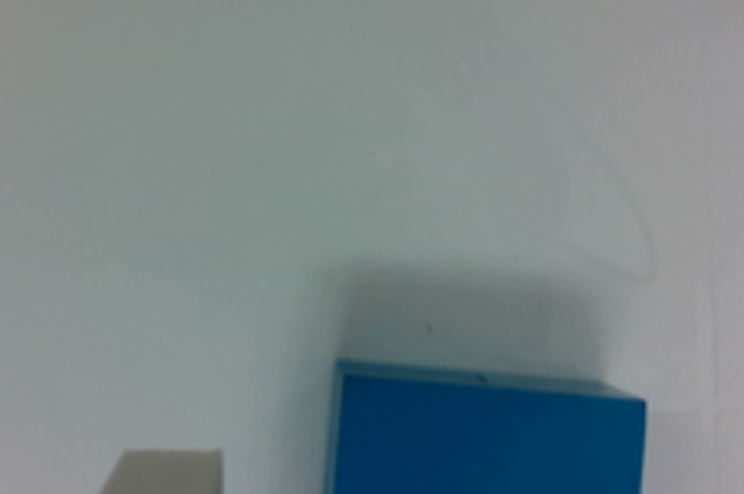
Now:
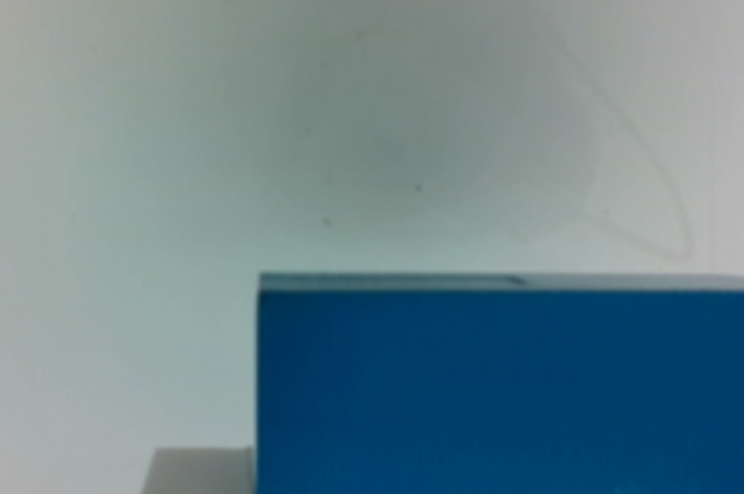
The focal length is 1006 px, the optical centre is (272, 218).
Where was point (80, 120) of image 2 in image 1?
[133, 275]
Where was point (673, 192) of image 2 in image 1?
[658, 328]
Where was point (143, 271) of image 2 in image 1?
[190, 407]
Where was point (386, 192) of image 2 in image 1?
[405, 332]
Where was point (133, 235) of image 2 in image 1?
[181, 375]
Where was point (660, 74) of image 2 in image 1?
[643, 225]
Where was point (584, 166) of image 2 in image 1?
[579, 306]
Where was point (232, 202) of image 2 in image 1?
[268, 344]
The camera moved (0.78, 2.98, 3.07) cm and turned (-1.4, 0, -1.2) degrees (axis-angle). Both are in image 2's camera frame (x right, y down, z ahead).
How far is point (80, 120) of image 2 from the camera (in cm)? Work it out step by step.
Same point in image 1: (133, 275)
Lens distortion: small
With the camera's turn undone = (133, 275) rotated by (1.4, 0, 1.2) degrees = (132, 247)
Parallax in y = 247 - 120 = 127 px
Pixels from centre = 247 - 218 = 29 px
Depth = (focal length × move down - pixels from centre × move ahead) / parallax = (1006 × 2.98 - 29 × 3.07) / 127 = (2997.88 - 89.03) / 127 = 2908.85 / 127 = 22.9 cm
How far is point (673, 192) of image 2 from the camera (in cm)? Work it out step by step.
Same point in image 1: (658, 328)
Lens distortion: small
With the camera's turn undone = (658, 328) rotated by (1.4, 0, 1.2) degrees = (655, 311)
Parallax in y = 311 - 192 = 119 px
Pixels from centre = 311 - 218 = 93 px
Depth = (focal length × move down - pixels from centre × move ahead) / parallax = (1006 × 2.98 - 93 × 3.07) / 119 = (2997.88 - 285.51) / 119 = 2712.37 / 119 = 22.8 cm
